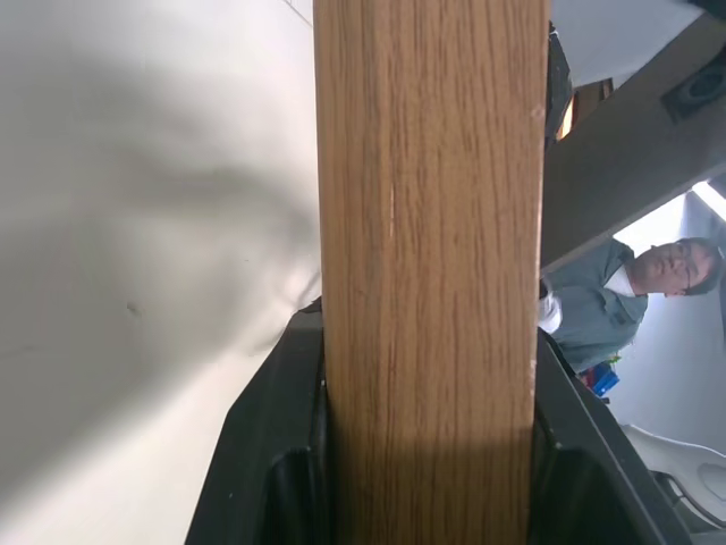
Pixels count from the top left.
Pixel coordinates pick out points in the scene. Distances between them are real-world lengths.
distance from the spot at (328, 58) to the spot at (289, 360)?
45 mm
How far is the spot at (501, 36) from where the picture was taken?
58 mm
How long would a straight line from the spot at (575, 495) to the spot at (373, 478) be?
26 mm
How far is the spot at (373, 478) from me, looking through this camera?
61 mm
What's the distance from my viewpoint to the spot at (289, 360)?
71 mm
